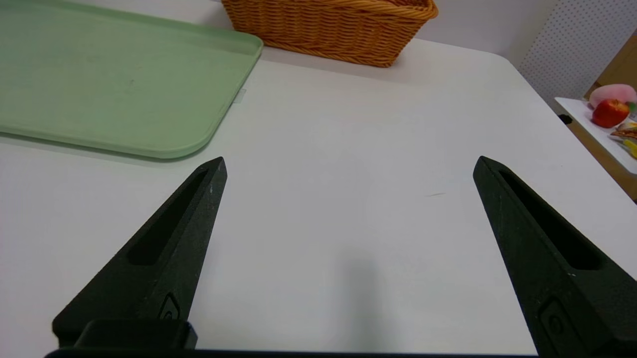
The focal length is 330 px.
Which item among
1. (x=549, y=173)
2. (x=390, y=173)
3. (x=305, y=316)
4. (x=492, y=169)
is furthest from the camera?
(x=549, y=173)

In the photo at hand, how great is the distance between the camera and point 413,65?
1.589ft

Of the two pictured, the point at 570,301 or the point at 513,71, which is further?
the point at 513,71

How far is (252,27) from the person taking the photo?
1.407 feet

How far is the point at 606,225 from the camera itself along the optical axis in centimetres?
27.7

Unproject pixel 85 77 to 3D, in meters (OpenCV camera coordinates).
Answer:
(-0.227, -0.101, 0.309)

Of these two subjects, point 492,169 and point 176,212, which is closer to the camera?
point 176,212

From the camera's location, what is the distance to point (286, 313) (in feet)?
0.581

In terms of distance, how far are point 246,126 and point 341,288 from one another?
7.05 inches

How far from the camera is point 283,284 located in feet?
0.624

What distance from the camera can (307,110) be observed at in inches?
13.38

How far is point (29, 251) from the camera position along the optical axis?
180 mm

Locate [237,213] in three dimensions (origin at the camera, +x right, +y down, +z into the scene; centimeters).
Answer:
(-5.8, 2.1, 22.4)

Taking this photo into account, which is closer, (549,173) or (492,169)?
(492,169)

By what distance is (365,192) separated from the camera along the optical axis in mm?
260

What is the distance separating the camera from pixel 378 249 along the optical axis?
0.220m

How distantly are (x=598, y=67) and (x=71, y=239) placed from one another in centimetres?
170.3

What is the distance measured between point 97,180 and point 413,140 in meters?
0.274

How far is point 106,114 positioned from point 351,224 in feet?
0.745

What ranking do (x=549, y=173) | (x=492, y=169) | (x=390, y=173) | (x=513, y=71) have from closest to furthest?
(x=492, y=169)
(x=390, y=173)
(x=549, y=173)
(x=513, y=71)

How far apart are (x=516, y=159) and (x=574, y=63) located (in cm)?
127.2

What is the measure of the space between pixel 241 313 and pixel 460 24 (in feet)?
1.939

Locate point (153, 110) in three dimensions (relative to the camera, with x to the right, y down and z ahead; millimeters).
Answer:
(-151, -65, 290)
